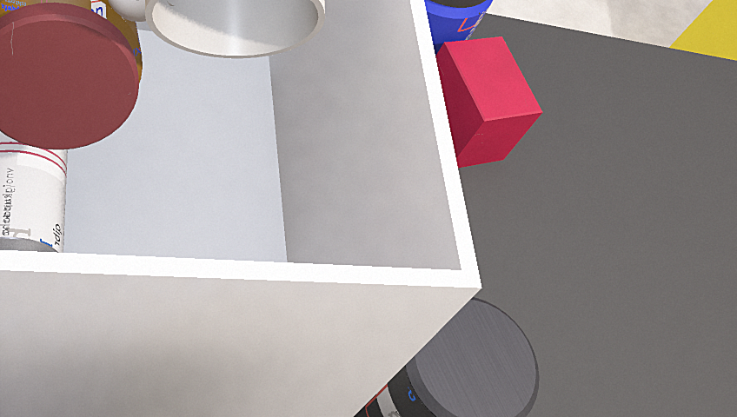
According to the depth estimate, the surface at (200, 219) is 57.4 centimetres from the camera.
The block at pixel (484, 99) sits 62.4 centimetres from the camera.
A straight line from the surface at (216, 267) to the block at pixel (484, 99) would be 34.6 centimetres long.
